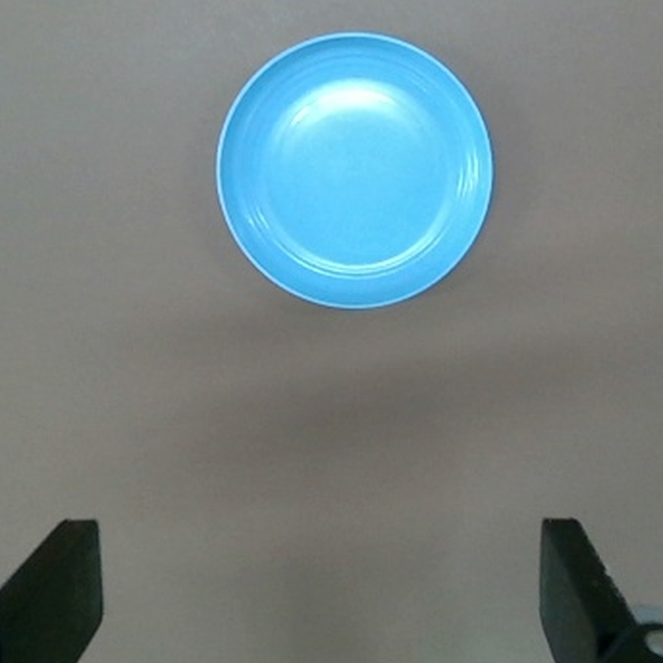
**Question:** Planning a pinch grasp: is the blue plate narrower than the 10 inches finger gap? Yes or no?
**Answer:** Yes

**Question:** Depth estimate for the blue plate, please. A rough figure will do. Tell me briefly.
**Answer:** In this image, the depth of the blue plate is roughly 22 inches.

